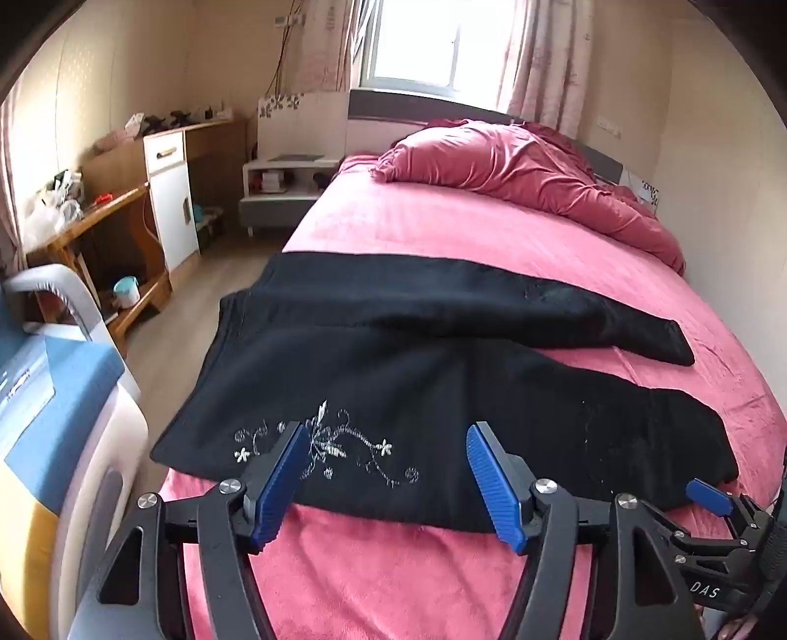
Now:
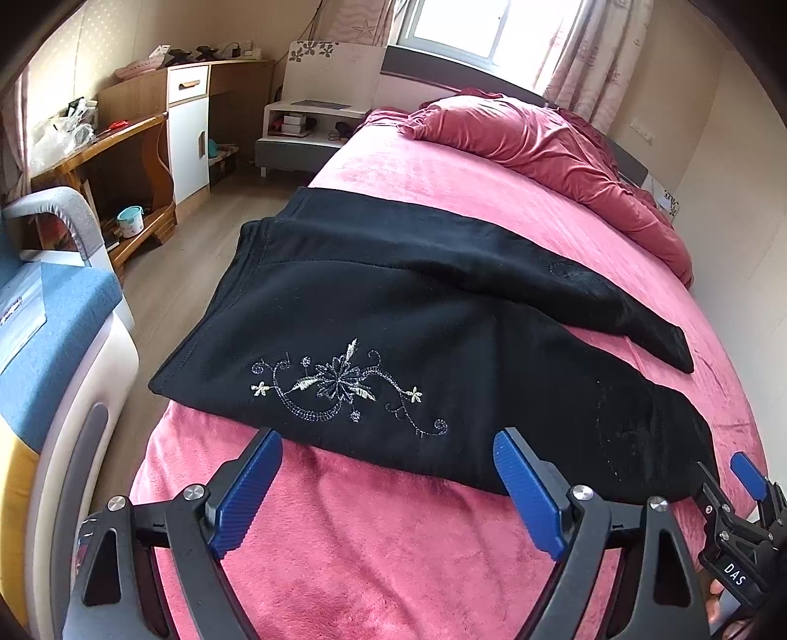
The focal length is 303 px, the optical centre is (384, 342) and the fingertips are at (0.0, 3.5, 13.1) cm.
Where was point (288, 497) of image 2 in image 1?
[274, 548]
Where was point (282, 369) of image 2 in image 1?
[260, 436]
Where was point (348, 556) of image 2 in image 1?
[331, 598]
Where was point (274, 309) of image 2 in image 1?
[251, 379]
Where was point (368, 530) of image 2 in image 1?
[348, 575]
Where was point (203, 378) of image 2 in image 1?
[195, 447]
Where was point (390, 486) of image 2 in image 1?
[367, 534]
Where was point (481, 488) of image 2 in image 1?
[457, 529]
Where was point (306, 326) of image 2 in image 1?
[281, 392]
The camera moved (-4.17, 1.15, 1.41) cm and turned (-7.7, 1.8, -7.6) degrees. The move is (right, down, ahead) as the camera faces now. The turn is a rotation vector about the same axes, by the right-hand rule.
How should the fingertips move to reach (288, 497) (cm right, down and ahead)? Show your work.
Match in image 1: (274, 548)
Lens distortion: too large to triangulate
Depth by eye: about 18.1 cm
Right of the camera: about -6.6 cm
Down from the camera: about 10.6 cm
Offset = (right, down, depth) - fingertips = (-6.6, 10.6, 18.1) - (0.0, 3.5, 13.1) = (-6.6, 7.1, 5.0) cm
Would closing now pinch that exact spot? no
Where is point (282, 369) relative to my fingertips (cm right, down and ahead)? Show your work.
Match in image 1: (260, 436)
Lens distortion: too large to triangulate
Depth by eye: about 22.9 cm
Right of the camera: about -8.1 cm
Down from the camera: about 2.1 cm
Offset = (right, down, depth) - fingertips = (-8.1, 2.1, 22.9) - (0.0, 3.5, 13.1) = (-8.1, -1.4, 9.8) cm
Would closing now pinch that exact spot? no
